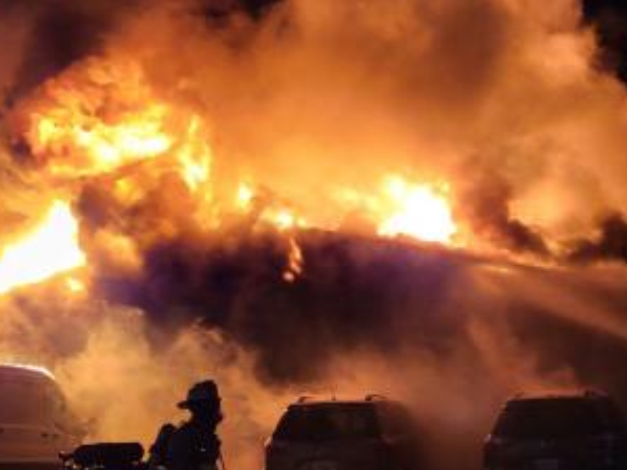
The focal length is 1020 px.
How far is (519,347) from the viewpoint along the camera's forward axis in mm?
21404

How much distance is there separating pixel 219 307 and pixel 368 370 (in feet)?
11.4

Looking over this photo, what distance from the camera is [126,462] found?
7751 millimetres

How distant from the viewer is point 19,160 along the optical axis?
2102 centimetres

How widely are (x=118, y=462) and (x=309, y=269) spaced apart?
13.8 meters

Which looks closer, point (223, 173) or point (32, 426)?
point (32, 426)

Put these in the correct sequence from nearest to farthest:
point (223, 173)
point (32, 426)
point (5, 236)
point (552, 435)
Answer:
point (552, 435)
point (32, 426)
point (223, 173)
point (5, 236)

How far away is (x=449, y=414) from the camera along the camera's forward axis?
2123cm

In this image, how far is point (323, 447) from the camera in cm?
1389

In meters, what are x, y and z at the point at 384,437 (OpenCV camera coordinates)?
(0.99, 2.85, 14.25)

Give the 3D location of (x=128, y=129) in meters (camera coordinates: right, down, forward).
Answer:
(-3.46, -1.98, 20.36)

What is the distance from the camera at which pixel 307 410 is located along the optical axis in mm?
14397

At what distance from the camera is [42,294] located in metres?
28.8

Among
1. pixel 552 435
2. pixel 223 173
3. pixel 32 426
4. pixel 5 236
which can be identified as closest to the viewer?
pixel 552 435

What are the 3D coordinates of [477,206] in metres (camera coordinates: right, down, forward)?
(3.61, -0.63, 22.53)

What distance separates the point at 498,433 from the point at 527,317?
8.44 metres

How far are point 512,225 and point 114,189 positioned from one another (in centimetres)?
840

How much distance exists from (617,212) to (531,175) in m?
2.16

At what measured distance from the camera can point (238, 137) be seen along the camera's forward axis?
22685mm

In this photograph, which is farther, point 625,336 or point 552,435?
point 625,336

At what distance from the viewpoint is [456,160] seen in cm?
2327

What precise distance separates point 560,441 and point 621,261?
31.3 ft

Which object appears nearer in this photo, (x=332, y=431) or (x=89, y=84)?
(x=332, y=431)
